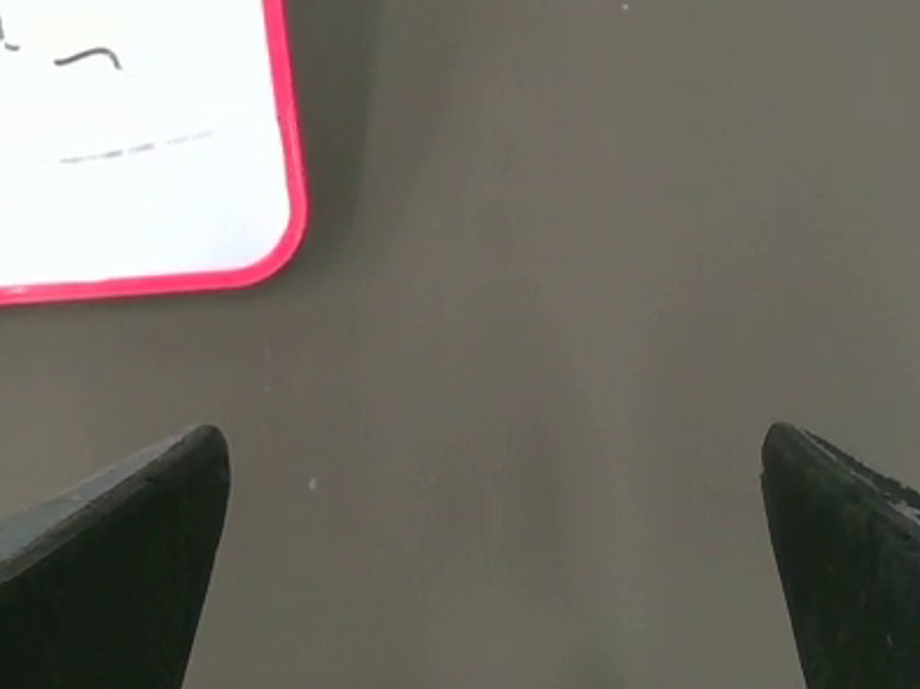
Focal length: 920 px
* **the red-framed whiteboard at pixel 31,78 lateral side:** Left.
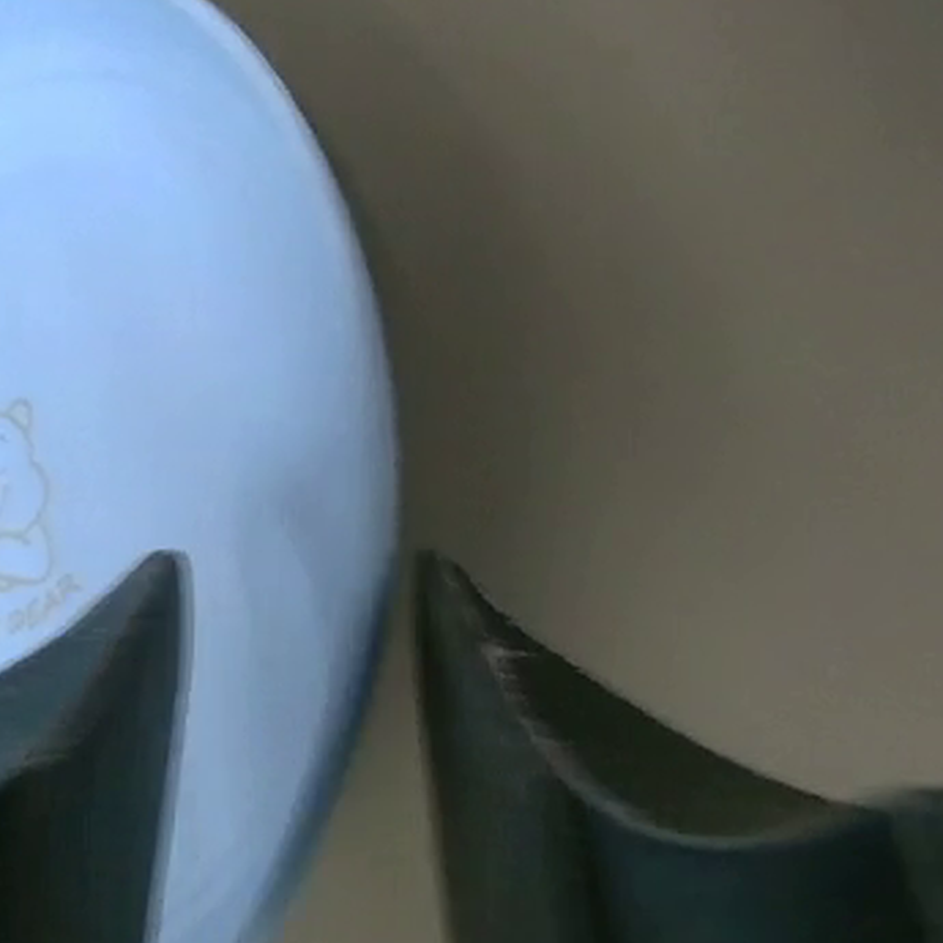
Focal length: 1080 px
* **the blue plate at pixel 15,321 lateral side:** Left.
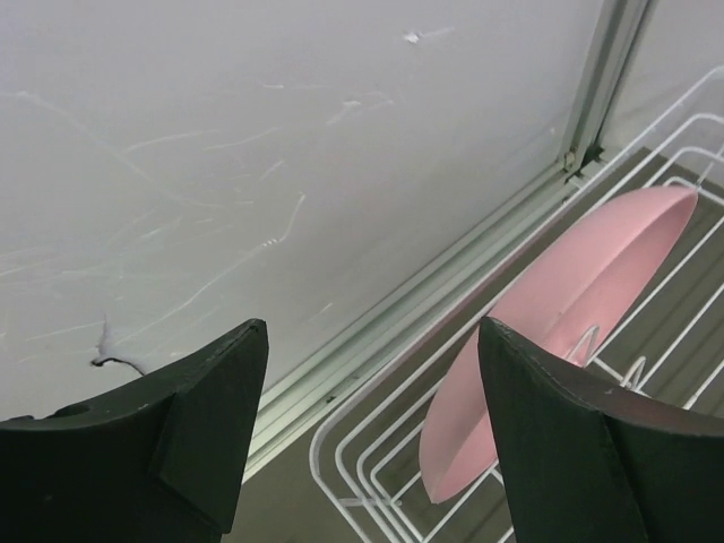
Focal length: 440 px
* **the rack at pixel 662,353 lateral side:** Right.
